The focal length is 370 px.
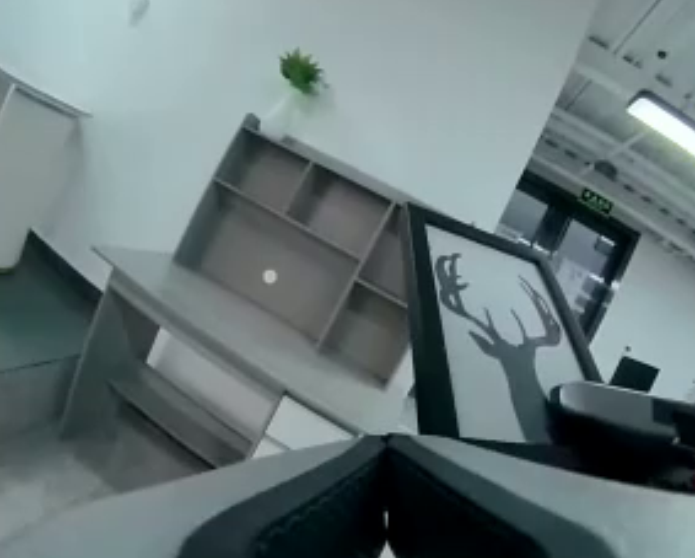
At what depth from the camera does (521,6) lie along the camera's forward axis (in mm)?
1202

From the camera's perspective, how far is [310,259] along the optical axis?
1.34 m

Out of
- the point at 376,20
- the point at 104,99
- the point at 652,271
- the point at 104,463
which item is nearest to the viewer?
the point at 104,463

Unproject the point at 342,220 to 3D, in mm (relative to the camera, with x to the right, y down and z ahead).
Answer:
(-20, -211, 1318)

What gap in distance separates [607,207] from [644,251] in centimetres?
103.4

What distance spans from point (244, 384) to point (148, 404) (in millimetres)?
545

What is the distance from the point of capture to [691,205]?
7.954ft

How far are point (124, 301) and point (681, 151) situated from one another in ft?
11.65

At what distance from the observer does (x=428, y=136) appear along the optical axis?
4.171 ft

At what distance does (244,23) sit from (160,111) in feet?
1.74

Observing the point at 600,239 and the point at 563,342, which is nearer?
the point at 563,342

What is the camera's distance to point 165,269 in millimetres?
1192

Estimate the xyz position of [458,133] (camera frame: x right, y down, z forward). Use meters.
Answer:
(0.398, -0.533, 1.253)

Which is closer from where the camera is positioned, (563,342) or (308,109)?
(563,342)

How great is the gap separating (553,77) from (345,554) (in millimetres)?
1607

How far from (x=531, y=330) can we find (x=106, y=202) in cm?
180.0

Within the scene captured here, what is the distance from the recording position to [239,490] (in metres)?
0.08

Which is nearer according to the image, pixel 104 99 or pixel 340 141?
pixel 340 141

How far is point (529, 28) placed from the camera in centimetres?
120.0

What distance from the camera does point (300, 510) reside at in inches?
2.89

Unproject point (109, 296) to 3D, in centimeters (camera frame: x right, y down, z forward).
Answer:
(-73.1, 5.9, 106.0)

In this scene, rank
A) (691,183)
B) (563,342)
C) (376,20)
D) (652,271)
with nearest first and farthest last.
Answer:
(563,342)
(376,20)
(691,183)
(652,271)

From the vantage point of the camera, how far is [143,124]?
58.66 inches
